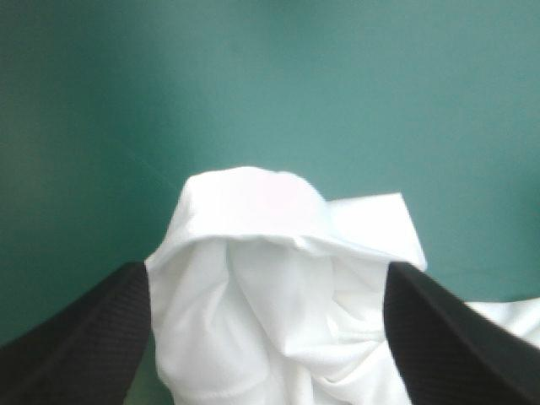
Camera distance of pixel <302, 276> (cm)? Digits only.
26
What is the depth value of pixel <44, 46> (cm)? Digits only.
31
Based on this photo, what's the distance between pixel <302, 276> and pixel <281, 100> (cm)? Digits only.
13
How far is pixel <430, 146> from where the picture was taken (cm)? Digits only.
30
How far is pixel <467, 132> from where the picture was taken (cm)? Digits only.
31
How far does the camera sit from pixel <491, 280> (cm)? Digits only.
28
